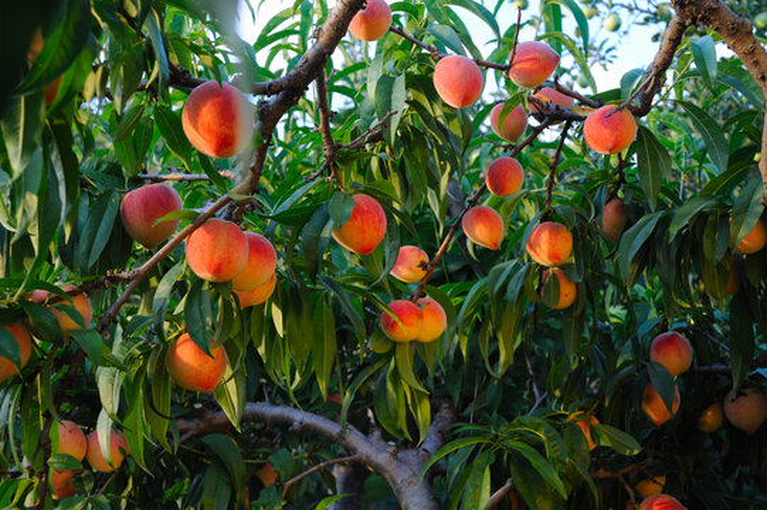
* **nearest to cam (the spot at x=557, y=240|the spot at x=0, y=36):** the spot at x=0, y=36
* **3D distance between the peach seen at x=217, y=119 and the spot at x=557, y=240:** 0.5 m
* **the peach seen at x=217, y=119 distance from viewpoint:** 1.1 m
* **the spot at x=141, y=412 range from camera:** 1.2 m
